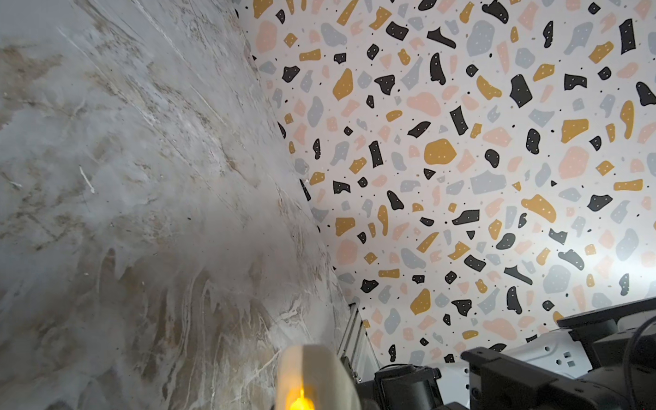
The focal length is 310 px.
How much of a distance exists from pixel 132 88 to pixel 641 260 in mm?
927

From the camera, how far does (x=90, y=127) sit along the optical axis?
0.239 meters

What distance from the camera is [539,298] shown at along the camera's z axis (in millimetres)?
687

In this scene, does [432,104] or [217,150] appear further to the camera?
[432,104]

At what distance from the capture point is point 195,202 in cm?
31.9

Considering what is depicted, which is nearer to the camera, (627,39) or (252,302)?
(252,302)

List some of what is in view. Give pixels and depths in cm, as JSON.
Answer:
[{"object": "remote", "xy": [334, 385], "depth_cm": 6.8}]

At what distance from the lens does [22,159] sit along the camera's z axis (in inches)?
7.24

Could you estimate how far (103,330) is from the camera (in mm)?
183

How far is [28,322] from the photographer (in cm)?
15.1

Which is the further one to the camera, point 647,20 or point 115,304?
point 647,20

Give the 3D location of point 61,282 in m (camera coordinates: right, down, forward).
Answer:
(-0.156, 0.043, 0.174)

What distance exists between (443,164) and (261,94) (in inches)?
16.24

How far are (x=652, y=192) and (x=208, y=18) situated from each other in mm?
891

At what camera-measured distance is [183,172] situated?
1.047 feet

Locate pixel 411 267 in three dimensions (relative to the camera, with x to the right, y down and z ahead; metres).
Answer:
(0.197, 0.144, 0.732)

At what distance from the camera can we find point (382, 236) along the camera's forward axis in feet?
2.424

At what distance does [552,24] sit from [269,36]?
574 millimetres
